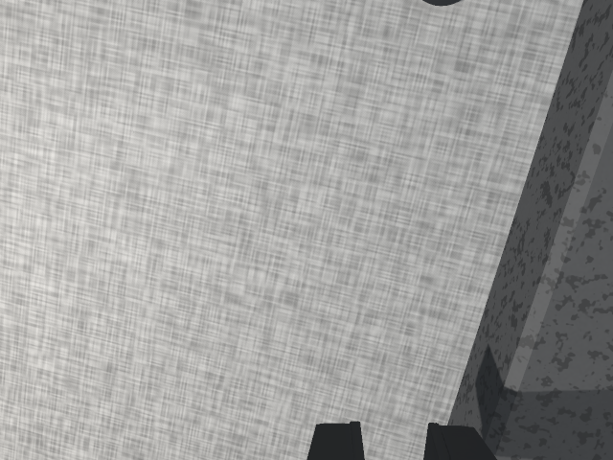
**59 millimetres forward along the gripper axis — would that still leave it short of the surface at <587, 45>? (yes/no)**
No

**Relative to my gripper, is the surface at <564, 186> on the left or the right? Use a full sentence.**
In this image, the surface at <564, 186> sits on the gripper's right.

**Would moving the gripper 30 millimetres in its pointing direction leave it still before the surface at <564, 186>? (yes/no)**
No

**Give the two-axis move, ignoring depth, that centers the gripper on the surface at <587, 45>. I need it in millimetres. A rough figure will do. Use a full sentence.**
To point right at the surface at <587, 45>, I need to shift 37 millimetres right and 69 millimetres up.

